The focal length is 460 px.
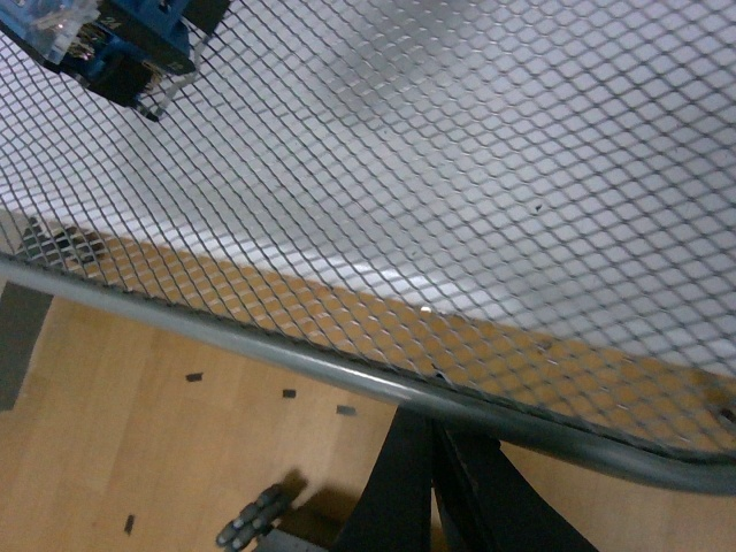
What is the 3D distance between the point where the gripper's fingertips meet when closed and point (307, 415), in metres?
0.906

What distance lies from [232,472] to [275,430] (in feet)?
0.433

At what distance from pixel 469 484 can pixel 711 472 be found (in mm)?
40

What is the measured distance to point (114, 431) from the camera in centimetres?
107.9

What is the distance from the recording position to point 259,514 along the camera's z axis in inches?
32.20

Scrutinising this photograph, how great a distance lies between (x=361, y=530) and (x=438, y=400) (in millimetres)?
27

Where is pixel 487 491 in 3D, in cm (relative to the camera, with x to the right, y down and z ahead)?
(1.7, 3.1, 6.7)

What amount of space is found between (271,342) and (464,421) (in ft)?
0.126

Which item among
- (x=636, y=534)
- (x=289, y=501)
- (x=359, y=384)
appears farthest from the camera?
(x=289, y=501)

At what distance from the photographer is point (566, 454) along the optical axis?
0.256 ft

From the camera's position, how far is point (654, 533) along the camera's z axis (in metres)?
0.739

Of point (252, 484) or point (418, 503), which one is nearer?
point (418, 503)

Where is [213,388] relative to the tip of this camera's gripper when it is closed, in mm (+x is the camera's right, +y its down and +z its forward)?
(-357, 217, 927)

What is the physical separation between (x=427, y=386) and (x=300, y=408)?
3.048 feet

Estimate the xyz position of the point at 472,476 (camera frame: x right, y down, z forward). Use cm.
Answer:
(1.6, 3.0, 6.9)

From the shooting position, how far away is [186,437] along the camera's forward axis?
1023mm

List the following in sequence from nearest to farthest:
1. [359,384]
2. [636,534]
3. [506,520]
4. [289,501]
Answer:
[506,520]
[359,384]
[636,534]
[289,501]

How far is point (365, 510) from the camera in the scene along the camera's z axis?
6.4cm

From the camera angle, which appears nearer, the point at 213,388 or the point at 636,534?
the point at 636,534

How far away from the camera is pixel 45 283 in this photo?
99 mm

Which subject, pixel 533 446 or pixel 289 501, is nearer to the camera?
pixel 533 446

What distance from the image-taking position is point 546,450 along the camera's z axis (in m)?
0.079

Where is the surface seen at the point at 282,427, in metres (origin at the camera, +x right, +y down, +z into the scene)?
(-0.182, 0.308, 0.968)

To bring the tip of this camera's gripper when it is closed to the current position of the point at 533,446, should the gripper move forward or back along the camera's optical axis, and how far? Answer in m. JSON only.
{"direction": "back", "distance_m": 0.021}

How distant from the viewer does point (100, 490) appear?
1063 mm

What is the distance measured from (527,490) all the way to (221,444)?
1044 mm

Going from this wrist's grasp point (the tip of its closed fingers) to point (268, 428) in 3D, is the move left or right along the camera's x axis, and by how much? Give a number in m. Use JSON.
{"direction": "left", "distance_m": 0.221}
